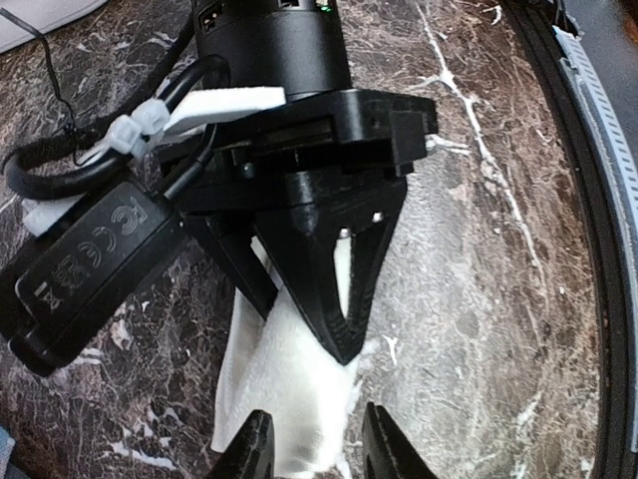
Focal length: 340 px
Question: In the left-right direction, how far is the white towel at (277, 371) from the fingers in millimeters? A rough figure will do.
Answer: Left 15 mm

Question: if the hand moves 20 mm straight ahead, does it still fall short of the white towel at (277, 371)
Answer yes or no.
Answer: Yes

